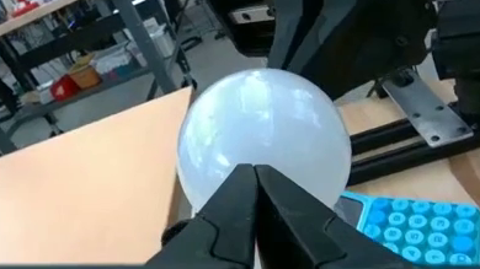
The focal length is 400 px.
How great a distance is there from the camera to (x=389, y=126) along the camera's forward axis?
1.756 ft

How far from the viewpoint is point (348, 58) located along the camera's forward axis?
0.179 metres

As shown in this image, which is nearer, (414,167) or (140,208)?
(414,167)

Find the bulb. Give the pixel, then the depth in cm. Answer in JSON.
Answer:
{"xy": [266, 139], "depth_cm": 12.0}

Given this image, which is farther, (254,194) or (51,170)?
(51,170)

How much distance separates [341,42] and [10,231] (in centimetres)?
73.2

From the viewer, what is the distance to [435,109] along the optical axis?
0.523 metres

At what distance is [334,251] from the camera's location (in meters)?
0.063

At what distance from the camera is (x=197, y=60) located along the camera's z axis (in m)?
3.359

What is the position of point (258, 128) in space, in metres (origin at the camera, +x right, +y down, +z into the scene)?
(0.006, -0.002, 0.122)

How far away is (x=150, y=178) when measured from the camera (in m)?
0.677

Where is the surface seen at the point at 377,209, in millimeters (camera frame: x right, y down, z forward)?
(142, 77, 425)

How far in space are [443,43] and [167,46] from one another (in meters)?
2.181

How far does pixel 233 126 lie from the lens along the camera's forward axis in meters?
0.122

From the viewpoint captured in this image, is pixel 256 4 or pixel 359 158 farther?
pixel 359 158

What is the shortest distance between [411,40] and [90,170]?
0.717 meters

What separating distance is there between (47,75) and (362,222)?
3126 mm

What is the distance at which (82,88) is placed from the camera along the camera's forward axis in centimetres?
254.6
